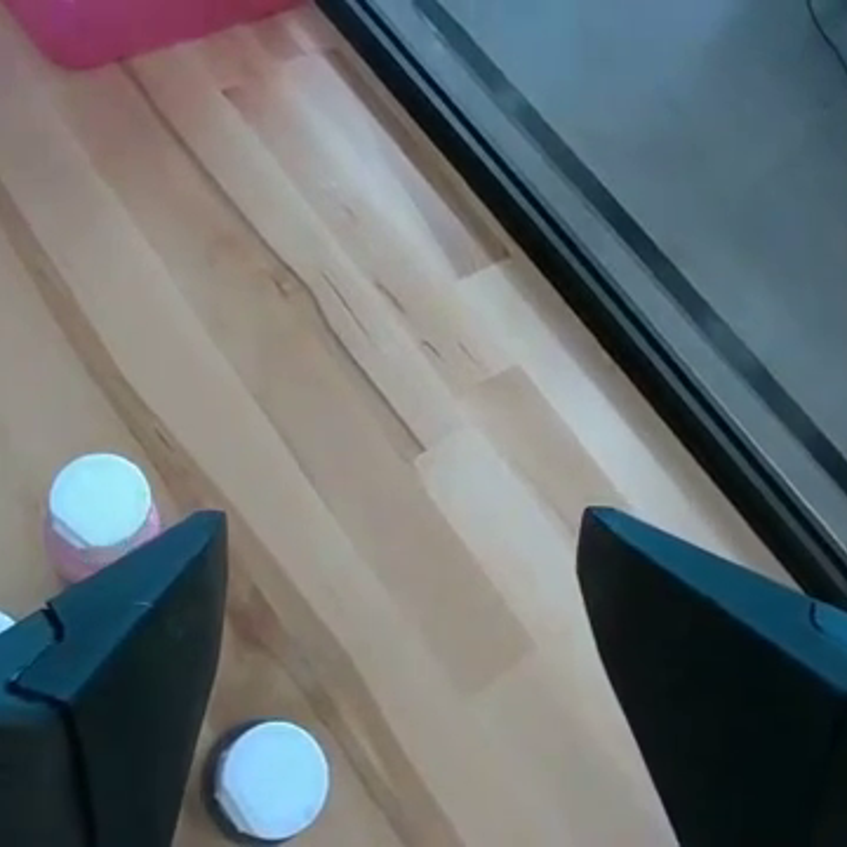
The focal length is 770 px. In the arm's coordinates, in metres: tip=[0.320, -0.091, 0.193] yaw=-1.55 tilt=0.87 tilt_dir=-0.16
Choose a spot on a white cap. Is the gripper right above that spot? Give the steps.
White cap: pixel (271, 768)
Going straight down, the gripper lands at: (265, 719)
Gap right in the picture ≈ -0.007 m
Gap up in the picture ≈ -0.023 m
Picture right, in the arm's axes = (cos(yaw), sin(yaw)) = (cos(-1.55), sin(-1.55)) = (0.021, -1.000)
Picture up, in the arm's axes = (-sin(yaw), cos(yaw)) = (1.000, 0.021)
Move = gap right × picture right + gap up × picture up = -0.007 × (0.021, -1.000) + (-0.023) × (1.000, 0.021) = (-0.023, 0.007) m
Goal = tip + move = (0.320, -0.091) + (-0.023, 0.007) = (0.297, -0.084) m
Distance to move = √((-0.023)² + 0.007²) = 0.024 m
Lined up (within 0.02 m)? 0.024 ≥ 0.02, so no
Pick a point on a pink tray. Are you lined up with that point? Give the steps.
Pink tray: pixel (88, 34)
Going straight down, the gripper lands at: (265, 719)
Gap right in the picture ≈ -0.113 m
Gap up in the picture ≈ 0.332 m
Picture right, in the arm's axes = (cos(yaw), sin(yaw)) = (cos(-1.55), sin(-1.55)) = (0.021, -1.000)
Picture up, in the arm's axes = (-sin(yaw), cos(yaw)) = (1.000, 0.021)
Move = gap right × picture right + gap up × picture up = -0.113 × (0.021, -1.000) + 0.332 × (1.000, 0.021) = (0.330, 0.120) m
Goal = tip + move = (0.320, -0.091) + (0.330, 0.120) = (0.650, 0.029) m
Distance to move = √(0.330² + 0.120²) = 0.351 m
Lined up (within 0.02 m)? 0.351 ≥ 0.02, so no
